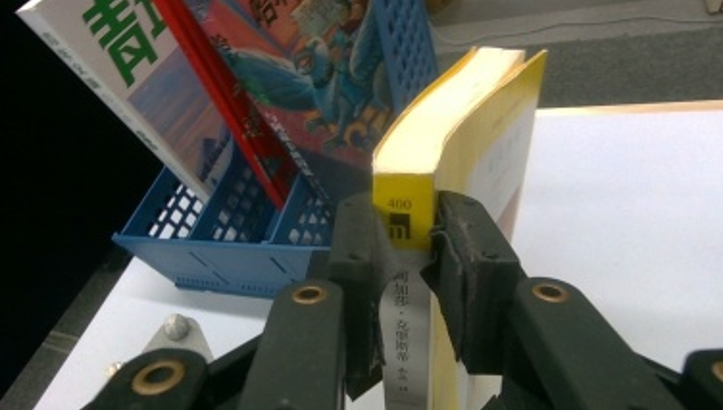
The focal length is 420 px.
The depth of the illustrated cover at (x=318, y=62) is 32.7 cm.
The picture puts pixel (x=393, y=33) at a depth of 31.4 cm.
The estimated distance from pixel (x=324, y=174) to the illustrated cover at (x=318, y=62) is 8.9 cm.
In this image, the depth of pixel (x=541, y=347) is roughly 6.0 cm.
Of pixel (x=118, y=328) and pixel (x=74, y=268), the more remote from the camera is pixel (x=74, y=268).
In terms of distance to the camera, between pixel (x=289, y=18) and pixel (x=623, y=149) the larger belongs to pixel (x=623, y=149).
Pixel (x=324, y=174) lies at roughly 35.1 cm from the camera.
